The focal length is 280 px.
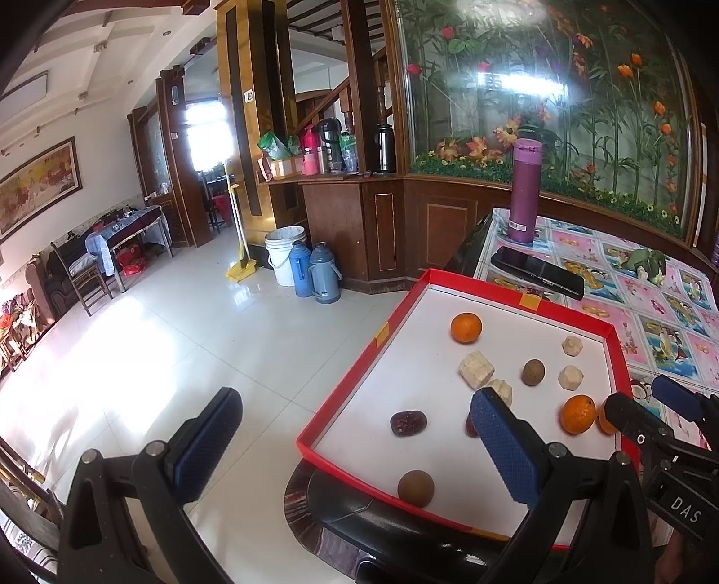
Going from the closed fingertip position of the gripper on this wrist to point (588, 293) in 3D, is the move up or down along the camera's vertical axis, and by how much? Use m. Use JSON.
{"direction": "up", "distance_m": 0.061}

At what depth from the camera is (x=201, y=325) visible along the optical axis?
165.4 cm

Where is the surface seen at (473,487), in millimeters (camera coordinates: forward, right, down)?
(146, 80, 120)

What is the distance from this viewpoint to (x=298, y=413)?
3.561 feet

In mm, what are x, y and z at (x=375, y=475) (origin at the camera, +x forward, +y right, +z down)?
(163, 14, 112)

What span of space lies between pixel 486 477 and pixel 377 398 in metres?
0.108

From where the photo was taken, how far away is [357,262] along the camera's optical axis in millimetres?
1669

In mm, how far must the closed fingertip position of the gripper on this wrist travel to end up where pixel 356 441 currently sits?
82

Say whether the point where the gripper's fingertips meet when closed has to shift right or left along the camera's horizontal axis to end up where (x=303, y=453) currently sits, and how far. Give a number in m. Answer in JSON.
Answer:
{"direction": "left", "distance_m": 0.034}

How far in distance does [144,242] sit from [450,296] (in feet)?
13.975

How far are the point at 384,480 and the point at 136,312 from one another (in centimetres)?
264.0

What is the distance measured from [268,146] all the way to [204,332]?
128.1 centimetres

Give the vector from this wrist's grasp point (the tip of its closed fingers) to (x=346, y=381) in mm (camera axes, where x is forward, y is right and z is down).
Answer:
(77, -7, 20)

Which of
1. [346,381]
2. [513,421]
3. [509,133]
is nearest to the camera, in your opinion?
[513,421]

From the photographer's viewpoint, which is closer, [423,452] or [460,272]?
[423,452]

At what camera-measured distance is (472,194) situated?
1221mm

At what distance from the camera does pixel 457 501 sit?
140 millimetres

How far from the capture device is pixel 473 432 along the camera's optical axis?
0.175 meters

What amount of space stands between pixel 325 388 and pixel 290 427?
9.36 inches

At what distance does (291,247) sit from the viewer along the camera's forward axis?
1718mm

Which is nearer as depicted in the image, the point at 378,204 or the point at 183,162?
the point at 378,204

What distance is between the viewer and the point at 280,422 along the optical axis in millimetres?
1053

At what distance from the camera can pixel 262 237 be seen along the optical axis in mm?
2097

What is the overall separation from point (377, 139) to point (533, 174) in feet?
4.075

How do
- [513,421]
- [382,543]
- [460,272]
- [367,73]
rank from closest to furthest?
[513,421] < [382,543] < [460,272] < [367,73]

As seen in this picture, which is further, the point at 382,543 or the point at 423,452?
the point at 423,452

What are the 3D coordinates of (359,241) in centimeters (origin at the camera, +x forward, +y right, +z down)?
(157.4, 2.2, -39.9)
